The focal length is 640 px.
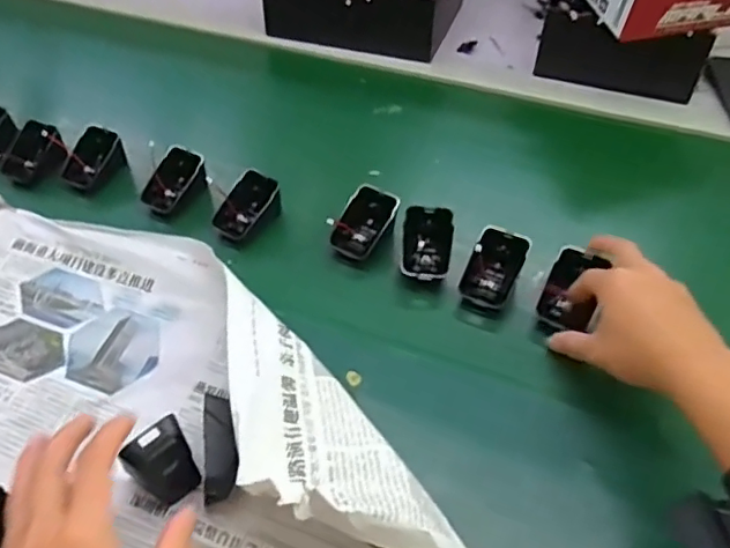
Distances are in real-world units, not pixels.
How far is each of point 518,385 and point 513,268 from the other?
0.105 m

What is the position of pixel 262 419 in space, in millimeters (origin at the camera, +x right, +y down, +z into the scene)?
(-66, 93, 411)

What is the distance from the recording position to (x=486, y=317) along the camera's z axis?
22.02 inches

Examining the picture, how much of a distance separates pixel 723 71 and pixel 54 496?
2.864ft

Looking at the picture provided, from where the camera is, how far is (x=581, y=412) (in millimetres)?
482

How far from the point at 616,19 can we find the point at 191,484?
0.611m

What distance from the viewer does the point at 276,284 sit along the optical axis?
1.879ft

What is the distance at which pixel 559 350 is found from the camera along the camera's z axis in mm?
510

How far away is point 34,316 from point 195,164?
205 mm

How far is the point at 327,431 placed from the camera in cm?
42.1

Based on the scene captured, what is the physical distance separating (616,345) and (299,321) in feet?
0.812

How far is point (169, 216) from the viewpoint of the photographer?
642 mm

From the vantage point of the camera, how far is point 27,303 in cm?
55.1

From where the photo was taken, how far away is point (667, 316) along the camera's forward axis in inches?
16.64

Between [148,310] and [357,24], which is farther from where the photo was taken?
[357,24]

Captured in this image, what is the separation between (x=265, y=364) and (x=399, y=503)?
128 millimetres

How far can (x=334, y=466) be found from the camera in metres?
0.404

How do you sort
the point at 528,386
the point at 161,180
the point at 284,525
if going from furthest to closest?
1. the point at 161,180
2. the point at 528,386
3. the point at 284,525

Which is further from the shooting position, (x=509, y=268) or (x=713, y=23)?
(x=713, y=23)

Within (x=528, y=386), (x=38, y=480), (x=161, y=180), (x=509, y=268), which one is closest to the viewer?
(x=38, y=480)

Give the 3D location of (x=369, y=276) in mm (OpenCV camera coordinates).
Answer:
(4, 3, 599)

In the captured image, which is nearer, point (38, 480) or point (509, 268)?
point (38, 480)

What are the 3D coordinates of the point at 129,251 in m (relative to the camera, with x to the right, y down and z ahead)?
(-0.206, -0.020, 0.558)
